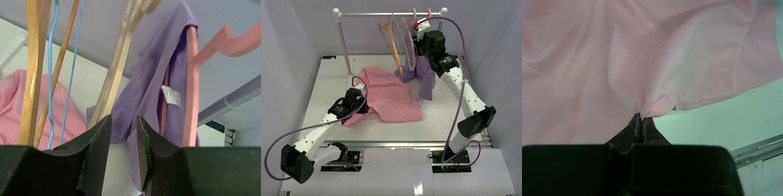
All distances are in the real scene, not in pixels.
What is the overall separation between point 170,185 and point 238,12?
1.355 ft

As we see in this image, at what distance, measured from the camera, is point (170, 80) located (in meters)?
0.264

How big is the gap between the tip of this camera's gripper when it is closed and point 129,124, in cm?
31.8

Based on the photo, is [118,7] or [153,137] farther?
[118,7]

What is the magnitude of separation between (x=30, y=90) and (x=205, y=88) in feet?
1.729

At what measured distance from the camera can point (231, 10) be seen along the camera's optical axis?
33.2 cm

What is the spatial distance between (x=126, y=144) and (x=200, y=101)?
330 millimetres

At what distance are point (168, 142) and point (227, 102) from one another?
0.590ft

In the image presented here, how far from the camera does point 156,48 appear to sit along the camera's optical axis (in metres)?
0.370

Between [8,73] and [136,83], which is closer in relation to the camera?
[136,83]

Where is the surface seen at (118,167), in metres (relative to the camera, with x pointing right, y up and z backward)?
(-0.038, -0.202, -0.483)

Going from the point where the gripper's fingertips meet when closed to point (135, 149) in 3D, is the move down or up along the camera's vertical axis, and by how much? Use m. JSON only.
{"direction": "down", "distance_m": 0.108}

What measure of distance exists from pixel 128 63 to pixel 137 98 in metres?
0.196

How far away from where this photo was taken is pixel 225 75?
470 mm

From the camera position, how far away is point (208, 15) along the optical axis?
35.6 centimetres

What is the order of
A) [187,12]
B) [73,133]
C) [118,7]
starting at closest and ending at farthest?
[187,12], [118,7], [73,133]

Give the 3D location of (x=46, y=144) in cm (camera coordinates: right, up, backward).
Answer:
(-24.6, -13.0, -46.2)

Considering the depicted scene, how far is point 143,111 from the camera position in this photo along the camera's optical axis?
1.216 ft

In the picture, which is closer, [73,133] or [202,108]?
[73,133]

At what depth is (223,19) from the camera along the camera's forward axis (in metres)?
0.352

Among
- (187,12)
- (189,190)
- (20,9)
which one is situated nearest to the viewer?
(189,190)

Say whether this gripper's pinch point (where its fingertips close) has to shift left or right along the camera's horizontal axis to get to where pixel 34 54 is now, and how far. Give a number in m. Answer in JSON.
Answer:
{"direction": "left", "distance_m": 0.093}

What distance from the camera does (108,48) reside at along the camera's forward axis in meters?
0.564

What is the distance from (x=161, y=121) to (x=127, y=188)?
12.54 inches

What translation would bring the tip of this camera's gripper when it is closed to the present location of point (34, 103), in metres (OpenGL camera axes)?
(-0.099, 0.013, -0.025)

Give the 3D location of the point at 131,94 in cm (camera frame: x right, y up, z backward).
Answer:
(0.2, 1.5, -44.8)

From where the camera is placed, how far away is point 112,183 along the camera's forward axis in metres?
0.460
